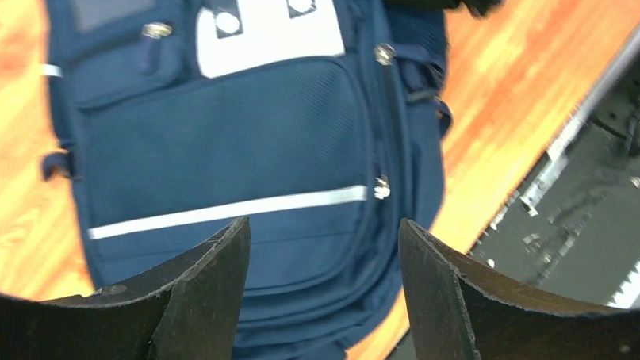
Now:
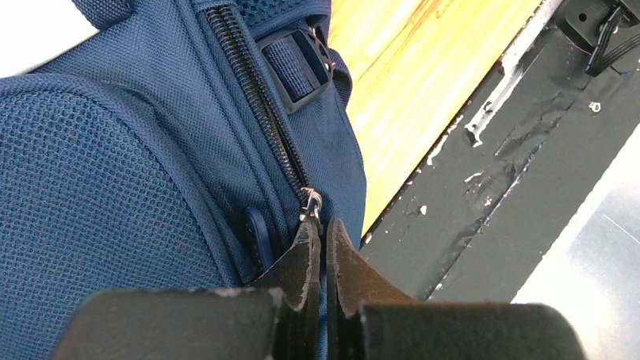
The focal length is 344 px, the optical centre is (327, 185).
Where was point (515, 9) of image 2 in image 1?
[555, 114]
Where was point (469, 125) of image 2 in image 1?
[526, 199]
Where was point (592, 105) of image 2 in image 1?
[634, 181]
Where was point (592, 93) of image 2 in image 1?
[633, 172]
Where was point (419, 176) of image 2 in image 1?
[486, 237]
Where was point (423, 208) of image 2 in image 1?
[491, 262]
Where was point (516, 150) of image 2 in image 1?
[568, 217]
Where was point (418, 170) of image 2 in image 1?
[485, 232]
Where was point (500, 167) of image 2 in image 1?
[555, 231]
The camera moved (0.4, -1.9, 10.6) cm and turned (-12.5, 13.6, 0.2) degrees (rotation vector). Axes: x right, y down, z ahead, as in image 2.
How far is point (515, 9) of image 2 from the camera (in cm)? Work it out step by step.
In image 1: (555, 114)
Lens distortion: small
Without the rotation = (555, 114) rotated by (12.5, -13.6, -0.2) degrees = (462, 44)
Disparity in x = 462 - 515 = -53 px
Pixels from centre = 462 - 327 = 135 px
Depth = (focal length * move right - pixels from centre * move ahead) / disparity = (344 * 0.4 - 135 * 10.6) / (-53) = (137.6 - 1431) / (-53) = -1293.4 / (-53) = 24.4 cm
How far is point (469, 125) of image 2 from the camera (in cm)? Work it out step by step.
In image 1: (526, 199)
Lens distortion: small
Without the rotation = (526, 199) rotated by (12.5, -13.6, -0.2) degrees = (430, 125)
Disparity in x = 430 - 469 = -39 px
Pixels from centre = 430 - 327 = 103 px
Depth = (focal length * move right - pixels from centre * move ahead) / disparity = (344 * 0.4 - 103 * 10.6) / (-39) = (137.6 - 1091.8) / (-39) = -954.2 / (-39) = 24.5 cm
